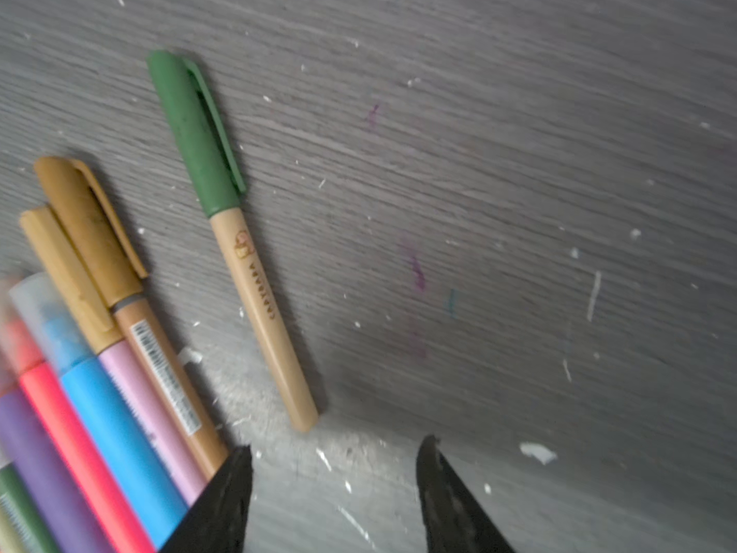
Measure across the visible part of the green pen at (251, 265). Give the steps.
True size ≈ 13.9 cm
Endpoints: (167, 52), (314, 423)
Size in pixels = √((314 - 167)² + (423 - 52)²) = 399 px
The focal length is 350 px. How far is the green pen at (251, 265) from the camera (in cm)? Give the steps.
Distance from the camera = focal length · true size / size in pixels = 350 · 13.9 / 399 = 12.2 cm
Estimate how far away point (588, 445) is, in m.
0.126
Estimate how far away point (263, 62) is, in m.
0.132
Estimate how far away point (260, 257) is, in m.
0.134
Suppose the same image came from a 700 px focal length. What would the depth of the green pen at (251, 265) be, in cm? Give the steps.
Distance from the camera = focal length · true size / size in pixels = 700 · 13.9 / 399 = 24.4 cm
